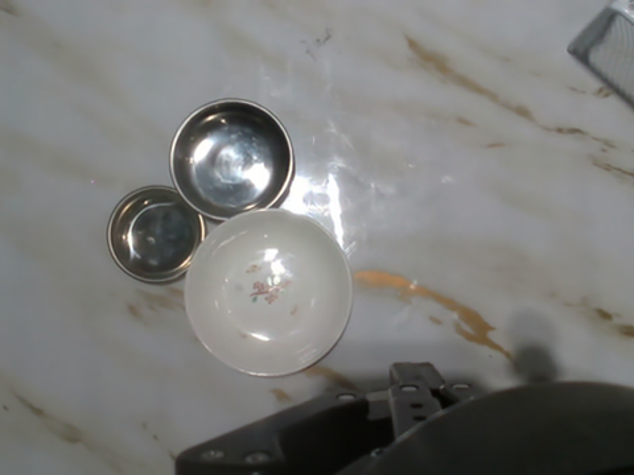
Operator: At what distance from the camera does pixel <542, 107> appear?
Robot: approximately 15.2 inches
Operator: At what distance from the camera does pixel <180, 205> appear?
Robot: approximately 15.0 inches
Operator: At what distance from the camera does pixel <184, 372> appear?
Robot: approximately 14.8 inches
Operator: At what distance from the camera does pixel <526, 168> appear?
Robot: approximately 15.1 inches
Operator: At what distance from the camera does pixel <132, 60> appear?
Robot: approximately 15.5 inches
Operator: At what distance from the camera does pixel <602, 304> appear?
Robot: approximately 14.8 inches
